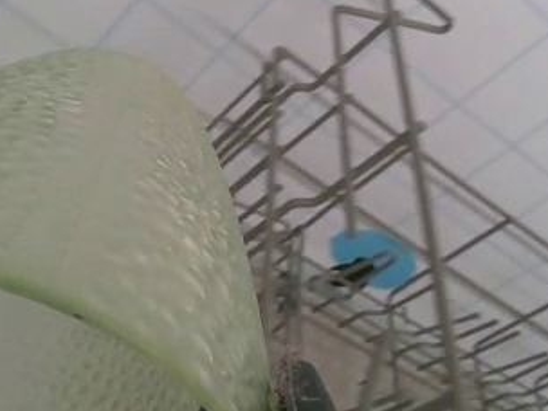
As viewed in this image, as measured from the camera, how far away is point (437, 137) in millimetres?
547

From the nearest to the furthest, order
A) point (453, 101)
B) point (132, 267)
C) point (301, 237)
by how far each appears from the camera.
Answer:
point (132, 267) < point (453, 101) < point (301, 237)

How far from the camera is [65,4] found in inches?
18.89

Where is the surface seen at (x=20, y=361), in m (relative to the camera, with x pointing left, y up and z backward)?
(0.046, -0.028, -0.130)

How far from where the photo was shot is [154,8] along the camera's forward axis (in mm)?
480

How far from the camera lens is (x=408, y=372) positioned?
618mm

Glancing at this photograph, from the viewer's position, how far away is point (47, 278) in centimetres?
6.4

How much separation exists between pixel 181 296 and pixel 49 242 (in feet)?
0.05

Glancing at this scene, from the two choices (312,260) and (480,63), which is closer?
(480,63)

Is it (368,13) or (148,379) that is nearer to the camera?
(148,379)

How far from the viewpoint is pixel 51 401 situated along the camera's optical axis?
5.01 inches

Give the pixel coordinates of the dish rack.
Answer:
(422, 210)

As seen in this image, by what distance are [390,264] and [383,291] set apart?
3.8 centimetres

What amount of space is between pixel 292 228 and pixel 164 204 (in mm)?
522

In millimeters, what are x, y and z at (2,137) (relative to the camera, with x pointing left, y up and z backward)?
(35, 9, -89)

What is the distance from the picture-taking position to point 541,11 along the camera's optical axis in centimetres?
47.1

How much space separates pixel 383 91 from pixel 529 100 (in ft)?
0.35

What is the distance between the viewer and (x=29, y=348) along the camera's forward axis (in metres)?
0.13
